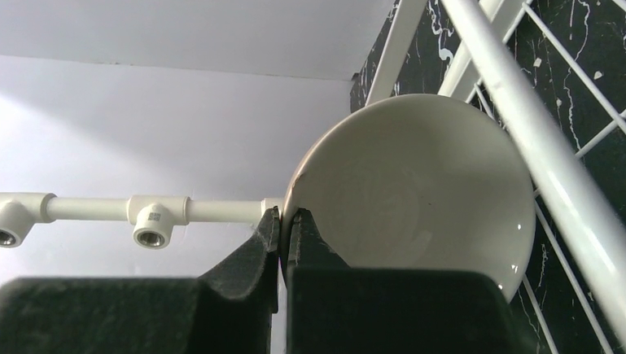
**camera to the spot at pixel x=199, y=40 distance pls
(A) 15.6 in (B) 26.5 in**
(B) 26.5 in

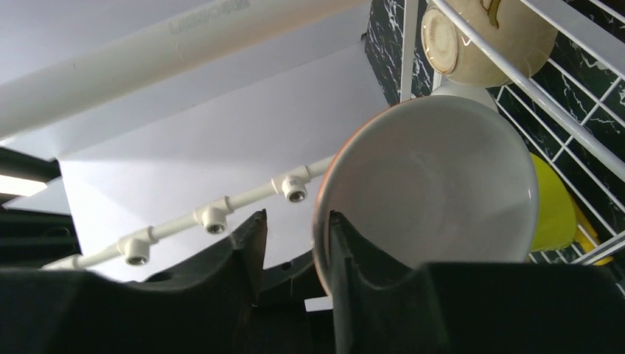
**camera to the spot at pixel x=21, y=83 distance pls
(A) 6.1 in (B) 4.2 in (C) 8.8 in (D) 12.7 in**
(A) 6.1 in

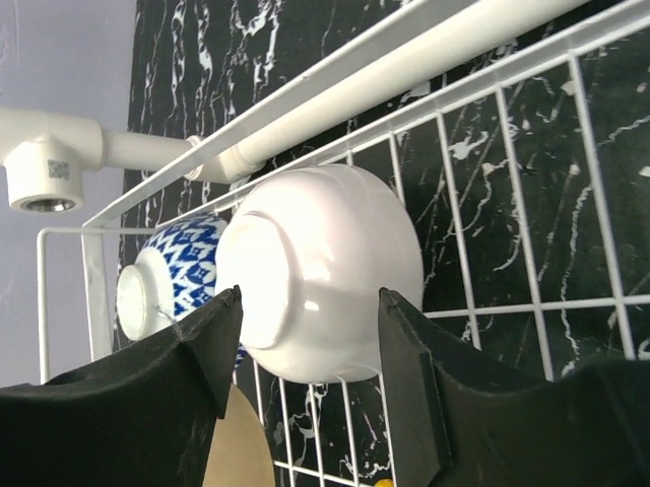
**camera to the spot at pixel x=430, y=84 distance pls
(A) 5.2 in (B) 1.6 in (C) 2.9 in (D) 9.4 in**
(D) 9.4 in

